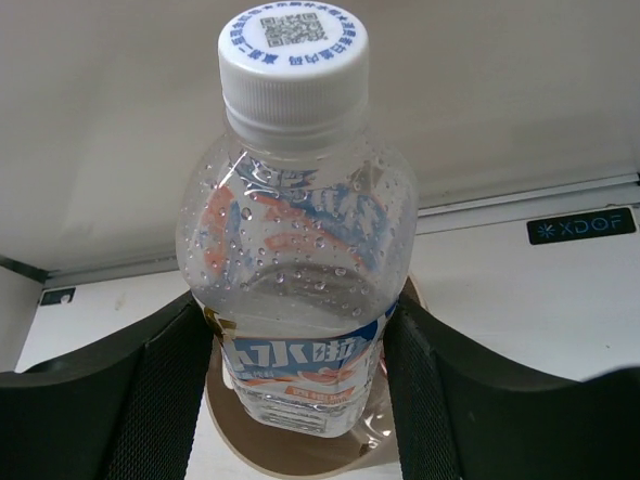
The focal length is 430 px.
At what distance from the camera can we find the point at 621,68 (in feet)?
1.272

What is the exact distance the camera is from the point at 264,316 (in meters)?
0.103

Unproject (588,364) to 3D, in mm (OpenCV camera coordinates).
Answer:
(284, 132, 445)

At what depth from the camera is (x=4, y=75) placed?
443mm

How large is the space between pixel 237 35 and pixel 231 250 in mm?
46

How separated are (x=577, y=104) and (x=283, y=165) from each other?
0.450 metres

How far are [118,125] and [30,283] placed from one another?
711mm

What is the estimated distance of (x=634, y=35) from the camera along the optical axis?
14.07 inches

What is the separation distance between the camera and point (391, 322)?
0.422 ft

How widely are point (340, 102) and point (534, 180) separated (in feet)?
1.786

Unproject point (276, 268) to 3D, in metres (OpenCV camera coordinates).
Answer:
(-0.010, 0.006, 0.097)

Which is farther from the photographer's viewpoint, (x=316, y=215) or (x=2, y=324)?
(x=2, y=324)

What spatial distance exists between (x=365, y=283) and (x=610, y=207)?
1.759 feet

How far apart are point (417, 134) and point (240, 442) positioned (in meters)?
0.364

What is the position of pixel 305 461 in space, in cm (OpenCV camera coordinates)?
(-1.1, 16.2, 30.7)

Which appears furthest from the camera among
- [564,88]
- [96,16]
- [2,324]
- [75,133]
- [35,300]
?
[35,300]

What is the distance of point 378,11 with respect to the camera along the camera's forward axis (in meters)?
0.355

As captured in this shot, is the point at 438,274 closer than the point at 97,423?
No

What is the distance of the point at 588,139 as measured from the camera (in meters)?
0.473

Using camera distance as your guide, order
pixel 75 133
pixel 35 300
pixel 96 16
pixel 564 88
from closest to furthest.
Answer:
pixel 96 16 < pixel 564 88 < pixel 75 133 < pixel 35 300

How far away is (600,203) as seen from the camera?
1.700 feet

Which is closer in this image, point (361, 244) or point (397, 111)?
point (361, 244)

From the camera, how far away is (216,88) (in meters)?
0.440
